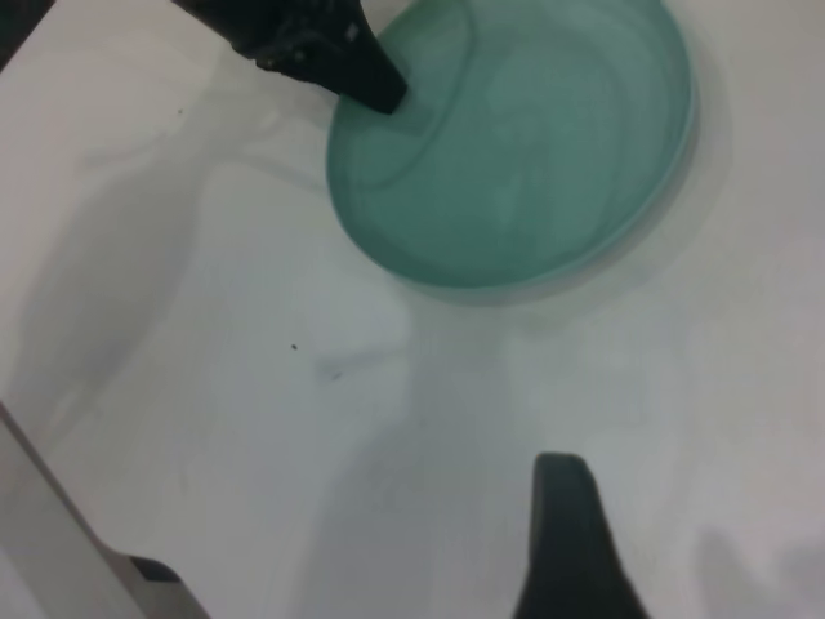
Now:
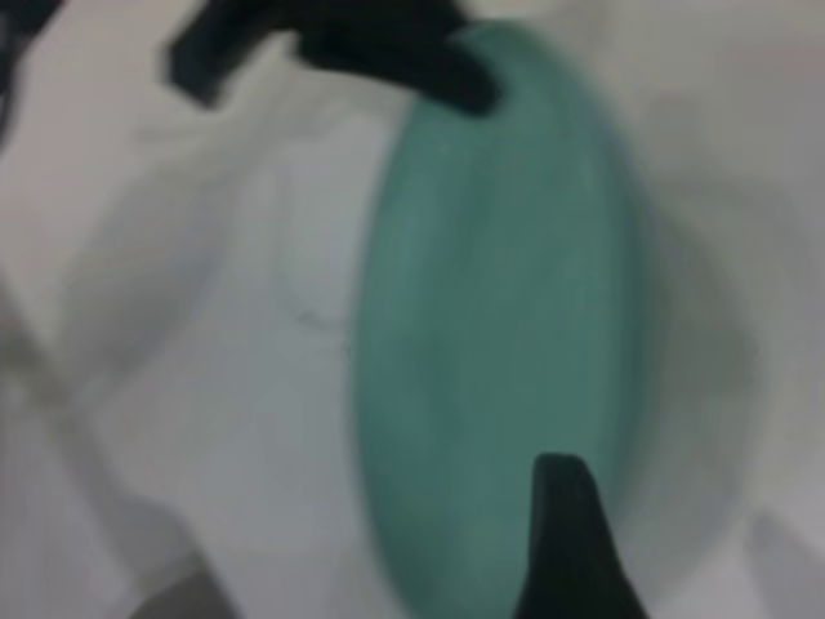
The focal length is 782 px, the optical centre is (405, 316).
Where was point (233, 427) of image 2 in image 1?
[232, 463]
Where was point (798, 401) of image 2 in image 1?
[800, 379]
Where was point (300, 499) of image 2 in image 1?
[312, 528]
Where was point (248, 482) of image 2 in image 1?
[252, 517]
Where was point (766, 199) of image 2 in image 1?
[745, 198]
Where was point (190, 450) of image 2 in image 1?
[185, 491]
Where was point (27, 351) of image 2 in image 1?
out of view
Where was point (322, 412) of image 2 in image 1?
[327, 437]
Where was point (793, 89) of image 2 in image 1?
[758, 98]
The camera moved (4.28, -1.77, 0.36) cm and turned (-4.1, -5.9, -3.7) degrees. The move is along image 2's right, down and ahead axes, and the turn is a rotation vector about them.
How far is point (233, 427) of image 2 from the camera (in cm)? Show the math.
Same point in image 1: (232, 463)
Lens distortion: small
Without the rotation = (232, 463) rotated by (4.1, 5.9, 3.7) degrees = (309, 395)
Shift in x = 309 - 233 = 76 px
Pixels from centre = 309 - 405 = -96 px
Depth = (focal length · move right - pixels from centre · move ahead) / shift = (782 · 4.28 - (-96) · 0.36) / 76 = (3346.96 - (-34.56)) / 76 = 3381.52 / 76 = 44.5 cm
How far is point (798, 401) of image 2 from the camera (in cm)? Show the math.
Same point in image 1: (800, 379)
Lens distortion: small
Without the rotation = (800, 379) rotated by (4.1, 5.9, 3.7) degrees = (901, 354)
Shift in x = 901 - 798 = 103 px
Pixels from centre = 901 - 405 = 496 px
Depth = (focal length · move right - pixels from centre · move ahead) / shift = (782 · 4.28 - 496 · 0.36) / 103 = (3346.96 - 178.56) / 103 = 3168.4 / 103 = 30.8 cm
